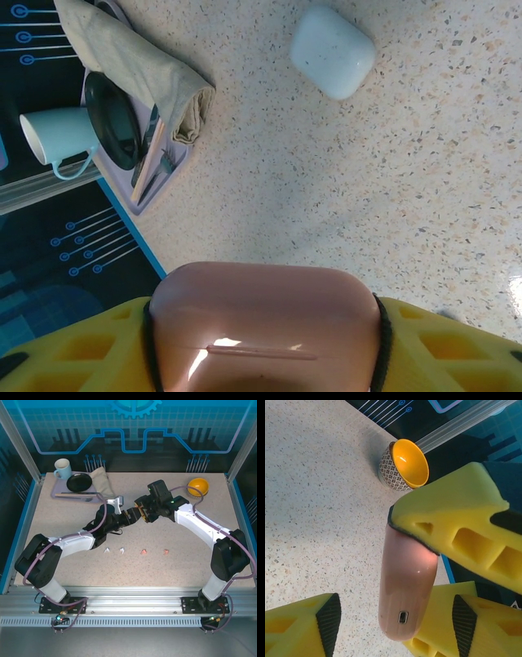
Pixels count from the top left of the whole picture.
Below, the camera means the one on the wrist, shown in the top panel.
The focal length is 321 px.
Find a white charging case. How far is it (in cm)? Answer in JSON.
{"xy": [333, 50], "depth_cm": 20.2}
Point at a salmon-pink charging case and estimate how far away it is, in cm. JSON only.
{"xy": [264, 315], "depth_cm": 7.1}
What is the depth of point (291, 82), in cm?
25.8
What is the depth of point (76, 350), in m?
0.068
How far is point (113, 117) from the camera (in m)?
0.487
